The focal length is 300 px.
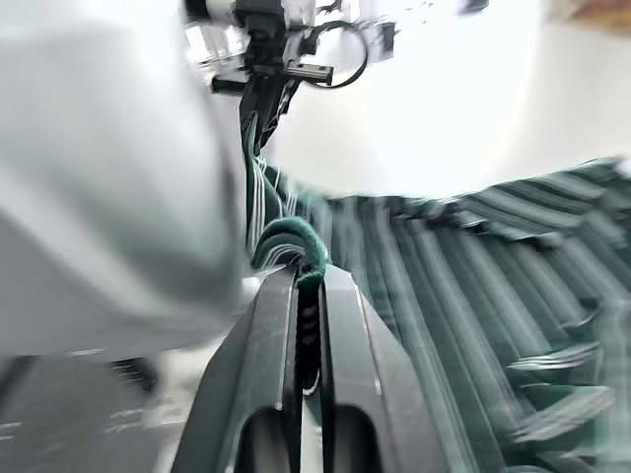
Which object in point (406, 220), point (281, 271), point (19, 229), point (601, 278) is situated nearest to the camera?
point (281, 271)

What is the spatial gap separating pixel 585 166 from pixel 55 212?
0.44 m

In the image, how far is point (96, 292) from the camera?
0.15 metres

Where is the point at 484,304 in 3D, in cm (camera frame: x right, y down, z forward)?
(14.2, 4.2, 25.0)

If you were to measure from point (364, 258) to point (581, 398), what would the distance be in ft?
0.63

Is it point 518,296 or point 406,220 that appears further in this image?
point 406,220

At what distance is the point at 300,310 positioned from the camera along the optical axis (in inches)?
3.01

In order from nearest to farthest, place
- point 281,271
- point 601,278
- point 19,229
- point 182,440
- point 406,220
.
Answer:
point 182,440 → point 281,271 → point 19,229 → point 601,278 → point 406,220

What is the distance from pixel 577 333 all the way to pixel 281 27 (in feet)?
1.11

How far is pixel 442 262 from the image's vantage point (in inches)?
11.44

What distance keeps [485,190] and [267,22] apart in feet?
0.90

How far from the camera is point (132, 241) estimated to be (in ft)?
0.51

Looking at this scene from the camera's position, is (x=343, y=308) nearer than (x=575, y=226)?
Yes

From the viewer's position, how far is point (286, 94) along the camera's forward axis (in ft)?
1.01

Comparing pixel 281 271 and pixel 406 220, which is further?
pixel 406 220

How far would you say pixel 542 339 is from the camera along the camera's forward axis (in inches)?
8.58

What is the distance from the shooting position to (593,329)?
210 mm

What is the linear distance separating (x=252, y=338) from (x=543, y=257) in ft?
0.98

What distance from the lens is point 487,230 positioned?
302 mm

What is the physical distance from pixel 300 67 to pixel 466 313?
0.927 ft

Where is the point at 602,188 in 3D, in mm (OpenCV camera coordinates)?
(282, -64, 289)

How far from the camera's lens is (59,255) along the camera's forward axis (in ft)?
0.43

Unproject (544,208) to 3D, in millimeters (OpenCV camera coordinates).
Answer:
(231, -46, 300)
